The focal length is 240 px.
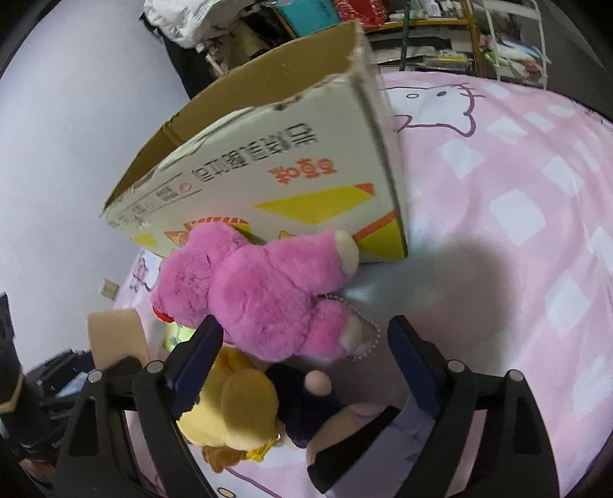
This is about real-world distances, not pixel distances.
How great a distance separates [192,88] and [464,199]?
106.9 centimetres

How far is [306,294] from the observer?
10.3cm

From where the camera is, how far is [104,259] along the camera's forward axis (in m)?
0.817

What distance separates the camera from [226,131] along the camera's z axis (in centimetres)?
6.7

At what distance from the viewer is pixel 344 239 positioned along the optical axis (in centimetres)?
10.6

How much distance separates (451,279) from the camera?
4.59 inches

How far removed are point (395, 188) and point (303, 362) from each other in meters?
0.112

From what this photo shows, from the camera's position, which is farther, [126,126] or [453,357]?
[126,126]

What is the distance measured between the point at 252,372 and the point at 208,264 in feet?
0.187

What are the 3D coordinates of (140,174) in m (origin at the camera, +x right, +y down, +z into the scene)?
(-0.177, -0.086, 0.199)

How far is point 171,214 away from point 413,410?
160mm

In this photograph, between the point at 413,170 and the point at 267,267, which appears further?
the point at 413,170

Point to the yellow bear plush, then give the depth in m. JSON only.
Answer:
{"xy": [233, 406], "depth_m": 0.089}

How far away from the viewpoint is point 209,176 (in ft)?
0.295

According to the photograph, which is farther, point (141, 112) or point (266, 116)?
point (141, 112)

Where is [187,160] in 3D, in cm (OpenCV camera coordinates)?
(-4.7, -3.7, 8.1)

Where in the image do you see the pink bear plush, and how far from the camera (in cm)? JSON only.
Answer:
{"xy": [264, 291], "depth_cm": 9.7}

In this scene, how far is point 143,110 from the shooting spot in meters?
0.750

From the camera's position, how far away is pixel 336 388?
12.0 cm
